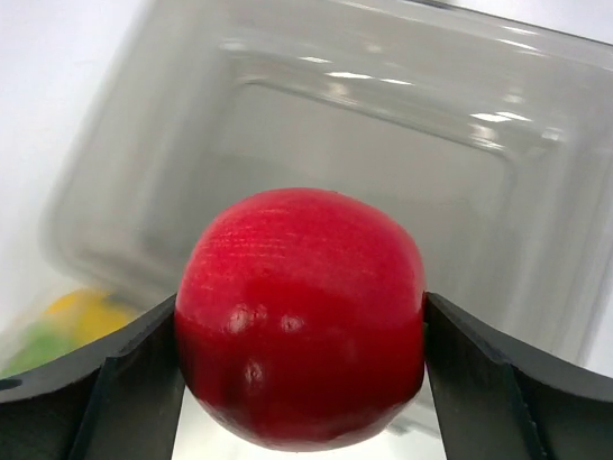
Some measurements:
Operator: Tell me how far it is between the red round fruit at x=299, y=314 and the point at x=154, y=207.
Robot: 38.5 centimetres
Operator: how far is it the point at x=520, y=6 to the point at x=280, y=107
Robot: 25.4 centimetres
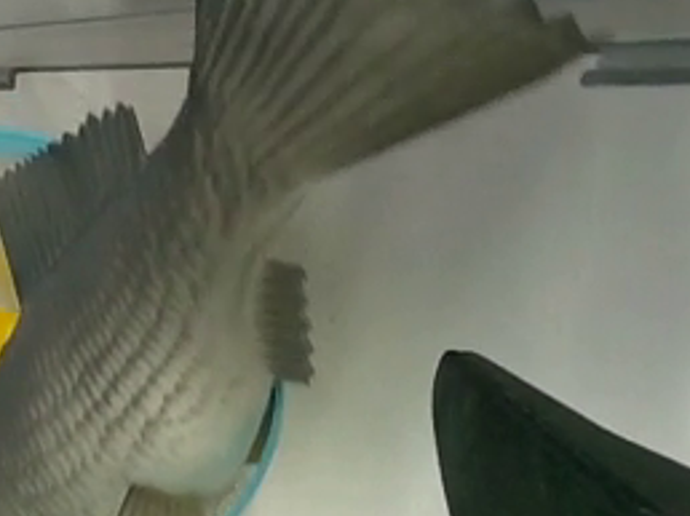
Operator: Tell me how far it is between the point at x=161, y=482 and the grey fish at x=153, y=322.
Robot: 3.8 centimetres
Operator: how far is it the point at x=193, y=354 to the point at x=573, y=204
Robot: 14.3 centimetres
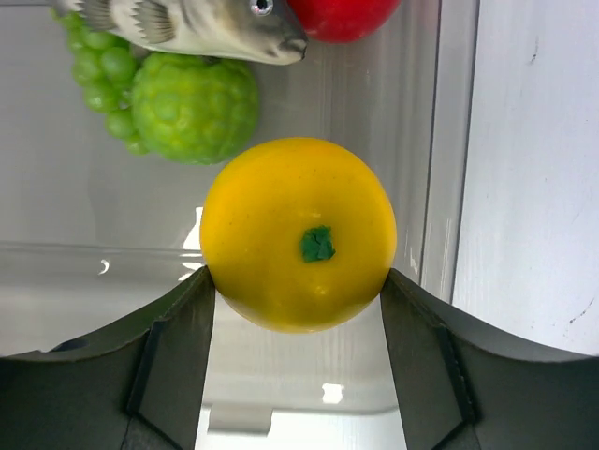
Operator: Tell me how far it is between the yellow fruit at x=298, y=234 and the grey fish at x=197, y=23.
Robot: 12.2 centimetres
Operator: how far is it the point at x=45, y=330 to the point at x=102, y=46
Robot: 23.2 centimetres
